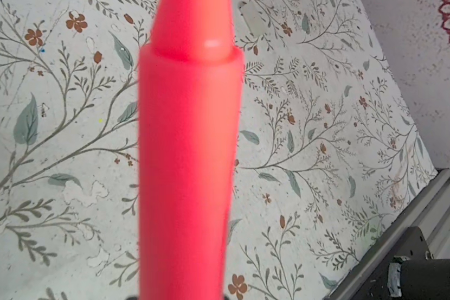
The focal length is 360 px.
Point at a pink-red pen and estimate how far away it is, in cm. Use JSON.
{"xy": [191, 123], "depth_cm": 5.0}
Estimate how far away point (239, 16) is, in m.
0.401
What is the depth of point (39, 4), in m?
0.262
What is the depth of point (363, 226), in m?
0.418
